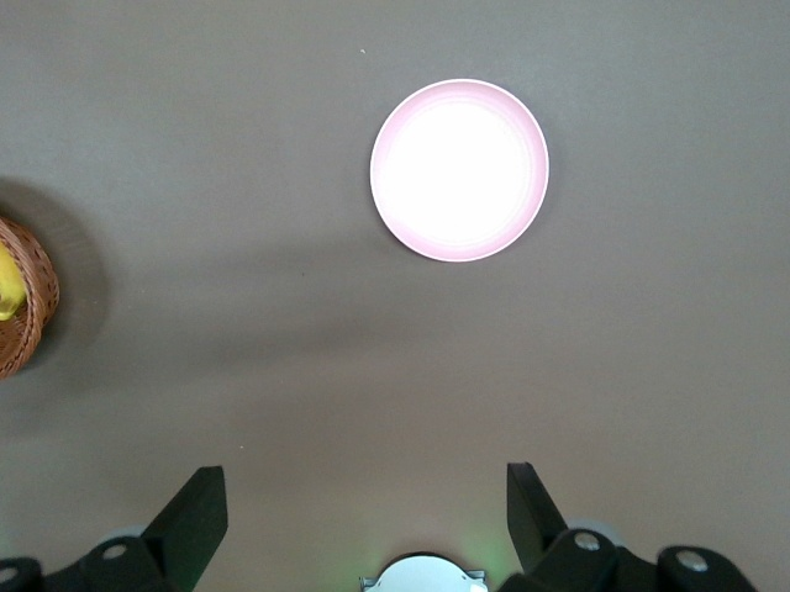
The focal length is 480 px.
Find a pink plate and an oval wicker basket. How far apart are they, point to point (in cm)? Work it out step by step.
Pink plate: at (459, 163), depth ≈ 53.6 cm
Oval wicker basket: at (20, 332), depth ≈ 57.9 cm
Difference in the image plane ≈ 56.6 cm
Depth difference = 57.9 - 53.6 = 4.3 cm
Distance = √(difference in the image plane² + depth difference²) = √(56.6² + 4.3²) = 56.8 cm
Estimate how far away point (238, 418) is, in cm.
63.6
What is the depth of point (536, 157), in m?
0.525
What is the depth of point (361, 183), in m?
0.554
